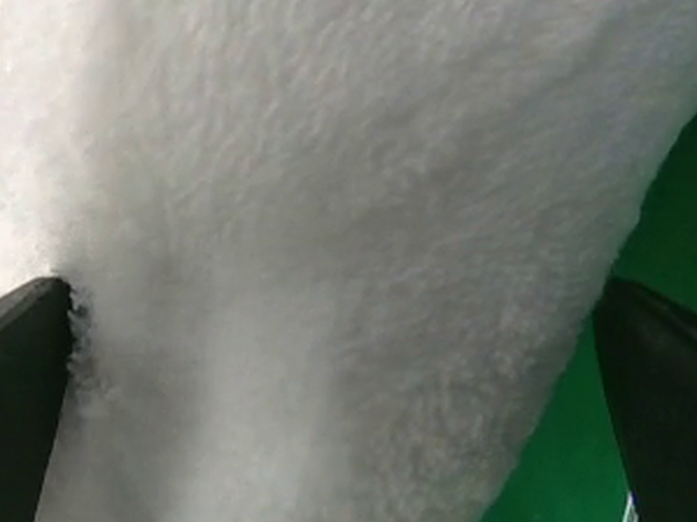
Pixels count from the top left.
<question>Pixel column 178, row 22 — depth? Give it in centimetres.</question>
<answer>Estimated at 11.5 centimetres.</answer>
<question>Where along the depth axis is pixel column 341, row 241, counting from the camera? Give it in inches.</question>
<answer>About 4.8 inches from the camera.</answer>
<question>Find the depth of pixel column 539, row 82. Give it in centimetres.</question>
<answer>Its depth is about 11.1 centimetres.</answer>
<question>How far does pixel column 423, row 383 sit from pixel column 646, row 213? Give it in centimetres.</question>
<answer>Around 6.8 centimetres, point to point.</answer>
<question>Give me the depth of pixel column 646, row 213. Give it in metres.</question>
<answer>Somewhere near 0.173 metres.</answer>
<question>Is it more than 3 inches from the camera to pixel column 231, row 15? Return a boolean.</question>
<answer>True</answer>
